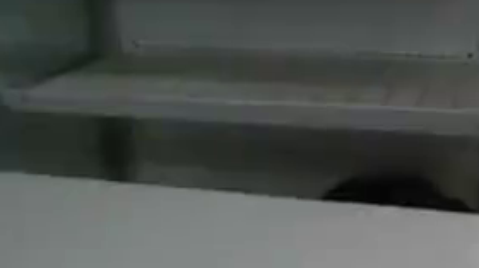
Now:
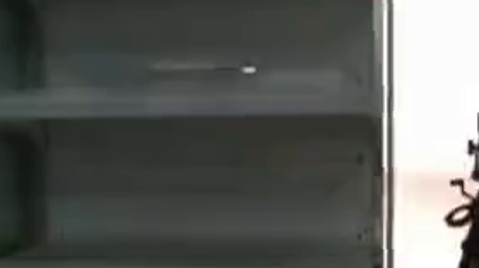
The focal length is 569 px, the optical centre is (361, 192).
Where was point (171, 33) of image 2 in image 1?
out of view
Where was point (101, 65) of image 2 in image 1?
out of view
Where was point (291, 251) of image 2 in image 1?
[392, 70]
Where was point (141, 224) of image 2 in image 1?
[219, 35]
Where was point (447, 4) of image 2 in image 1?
out of view
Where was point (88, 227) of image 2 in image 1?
[162, 38]
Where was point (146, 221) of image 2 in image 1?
[225, 31]
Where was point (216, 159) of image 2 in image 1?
out of view
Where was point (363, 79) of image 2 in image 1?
out of view
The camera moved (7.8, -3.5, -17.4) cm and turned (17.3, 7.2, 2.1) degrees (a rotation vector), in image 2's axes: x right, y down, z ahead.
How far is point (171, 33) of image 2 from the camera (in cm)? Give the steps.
Same point in image 1: out of view, so can't triangulate
Depth by eye ≈ 145.0 cm
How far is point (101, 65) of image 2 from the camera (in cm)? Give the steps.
Same point in image 1: out of view, so can't triangulate
Depth by eye ≈ 147.1 cm
